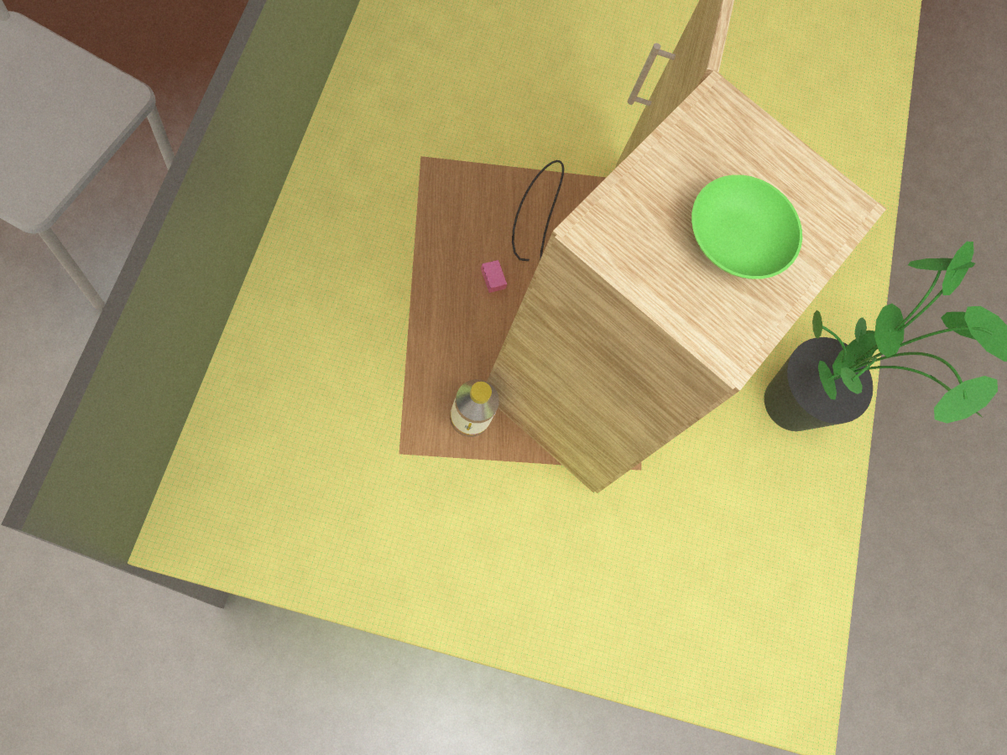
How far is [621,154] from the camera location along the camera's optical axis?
1515 mm

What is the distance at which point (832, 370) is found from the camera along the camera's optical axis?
4.400 feet

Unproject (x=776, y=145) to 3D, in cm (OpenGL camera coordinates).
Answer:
(30.1, 25.5, -94.2)

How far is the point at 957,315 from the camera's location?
1162mm

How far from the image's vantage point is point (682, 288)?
867 millimetres

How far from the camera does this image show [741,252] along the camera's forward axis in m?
0.887

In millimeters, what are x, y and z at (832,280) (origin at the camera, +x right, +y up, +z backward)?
(595, 175, -1546)

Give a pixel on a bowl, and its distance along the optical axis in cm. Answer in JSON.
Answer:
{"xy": [747, 226], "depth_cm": 89.8}

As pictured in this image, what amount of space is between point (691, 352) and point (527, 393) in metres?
0.421

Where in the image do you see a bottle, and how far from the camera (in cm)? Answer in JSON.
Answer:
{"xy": [473, 408], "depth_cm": 124.5}

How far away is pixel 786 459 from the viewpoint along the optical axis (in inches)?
55.97

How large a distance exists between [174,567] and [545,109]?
3.279 feet

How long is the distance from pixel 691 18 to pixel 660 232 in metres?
0.467

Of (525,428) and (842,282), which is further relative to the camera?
(842,282)

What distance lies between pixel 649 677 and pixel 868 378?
0.576 metres

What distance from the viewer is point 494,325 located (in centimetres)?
141.6

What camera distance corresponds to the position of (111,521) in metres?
1.096

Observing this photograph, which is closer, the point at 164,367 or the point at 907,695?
the point at 164,367

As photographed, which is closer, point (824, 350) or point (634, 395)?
point (634, 395)
